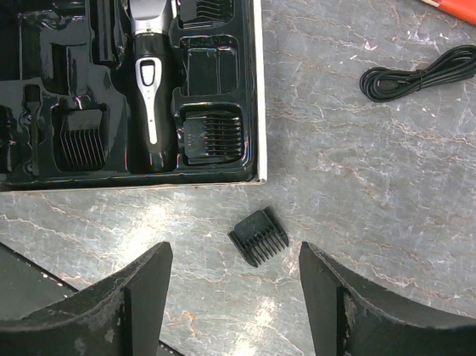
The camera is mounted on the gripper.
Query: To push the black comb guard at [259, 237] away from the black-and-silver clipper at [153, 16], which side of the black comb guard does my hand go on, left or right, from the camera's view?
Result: left
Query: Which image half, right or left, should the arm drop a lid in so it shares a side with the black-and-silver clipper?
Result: left
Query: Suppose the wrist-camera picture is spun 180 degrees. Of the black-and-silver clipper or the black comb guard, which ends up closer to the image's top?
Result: the black comb guard
